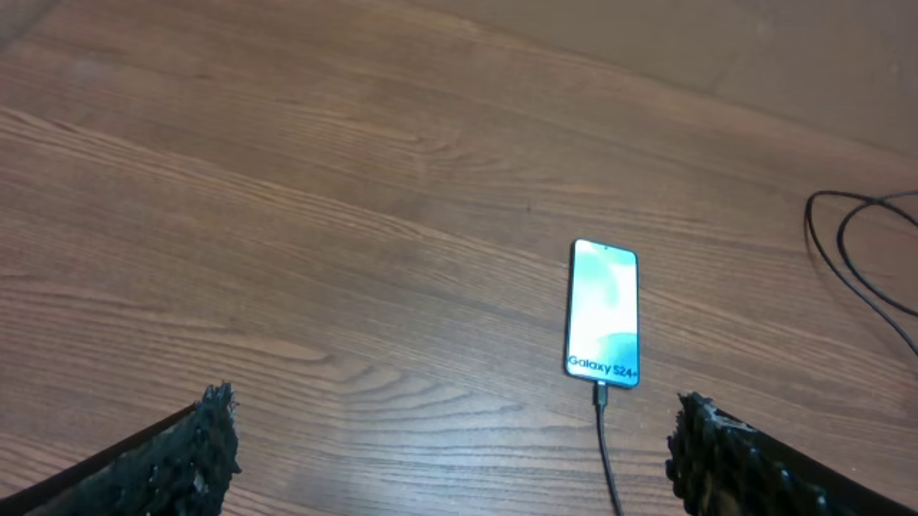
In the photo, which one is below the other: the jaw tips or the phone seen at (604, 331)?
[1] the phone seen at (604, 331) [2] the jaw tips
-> 2
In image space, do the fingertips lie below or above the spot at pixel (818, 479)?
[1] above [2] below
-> 1
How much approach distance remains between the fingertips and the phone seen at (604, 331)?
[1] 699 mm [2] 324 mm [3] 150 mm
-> 2
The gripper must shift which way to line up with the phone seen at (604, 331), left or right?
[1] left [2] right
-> 2
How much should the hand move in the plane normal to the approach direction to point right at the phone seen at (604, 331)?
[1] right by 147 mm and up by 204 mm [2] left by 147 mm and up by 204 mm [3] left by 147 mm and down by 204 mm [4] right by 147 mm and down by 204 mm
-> 4
